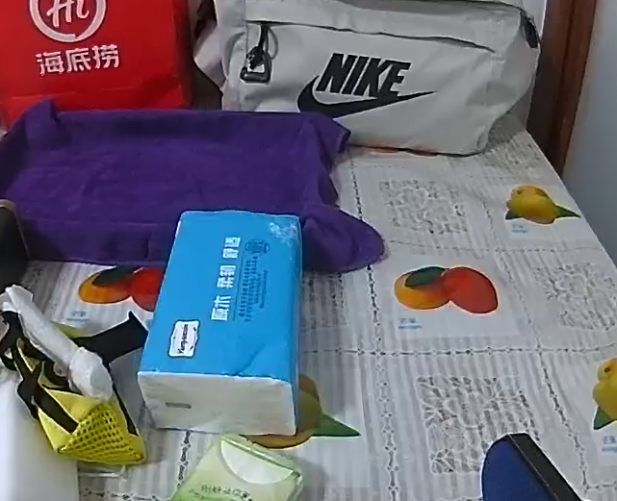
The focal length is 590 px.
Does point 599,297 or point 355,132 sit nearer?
point 599,297

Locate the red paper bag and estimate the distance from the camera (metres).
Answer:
(76, 5), 0.556 metres

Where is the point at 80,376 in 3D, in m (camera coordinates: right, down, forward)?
(-0.126, 0.070, 0.307)

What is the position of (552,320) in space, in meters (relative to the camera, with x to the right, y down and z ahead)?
(0.192, 0.053, 0.436)

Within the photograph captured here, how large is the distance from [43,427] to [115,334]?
0.107m

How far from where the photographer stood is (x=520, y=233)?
1.716 ft

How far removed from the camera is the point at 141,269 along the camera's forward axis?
1.529ft

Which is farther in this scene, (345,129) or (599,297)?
(345,129)

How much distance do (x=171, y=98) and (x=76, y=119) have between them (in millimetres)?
110

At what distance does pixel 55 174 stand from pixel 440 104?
1.337ft

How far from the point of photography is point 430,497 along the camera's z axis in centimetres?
31.8

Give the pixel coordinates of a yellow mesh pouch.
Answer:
(106,428)

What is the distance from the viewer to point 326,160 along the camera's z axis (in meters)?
0.581

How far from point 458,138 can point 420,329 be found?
0.910ft

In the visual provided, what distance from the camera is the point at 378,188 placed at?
56.7 centimetres

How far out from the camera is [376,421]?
361 millimetres

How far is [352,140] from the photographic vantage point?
62.7 centimetres

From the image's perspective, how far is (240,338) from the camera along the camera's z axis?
33.3 cm

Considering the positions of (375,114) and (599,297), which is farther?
(375,114)
